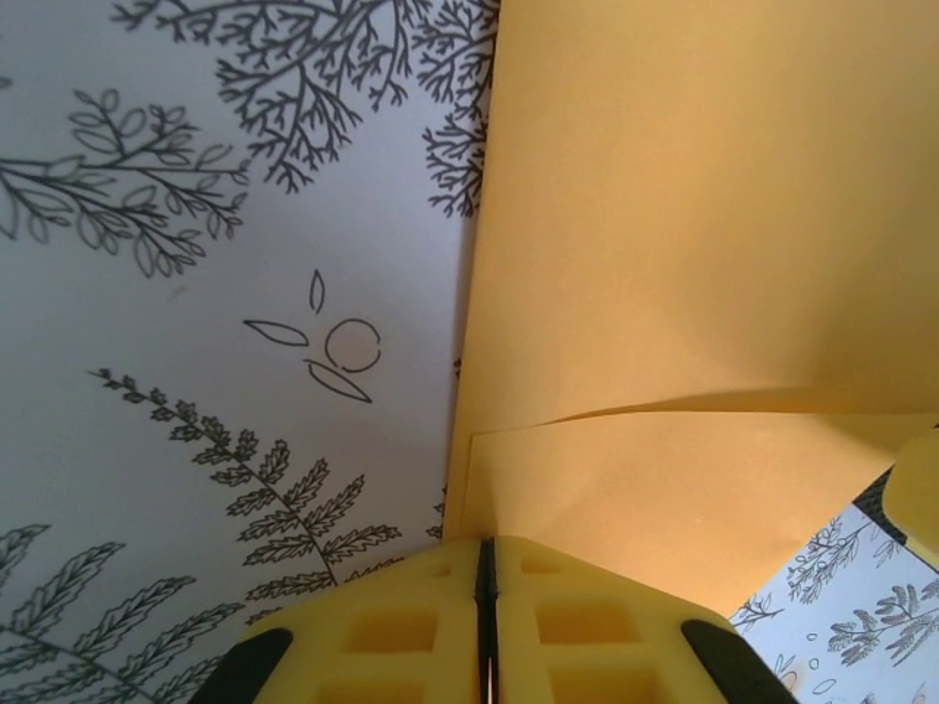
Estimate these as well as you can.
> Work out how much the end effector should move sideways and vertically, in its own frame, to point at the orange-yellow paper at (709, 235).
3.7 cm to the right / 4.8 cm up.
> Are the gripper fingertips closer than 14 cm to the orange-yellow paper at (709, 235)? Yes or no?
Yes.
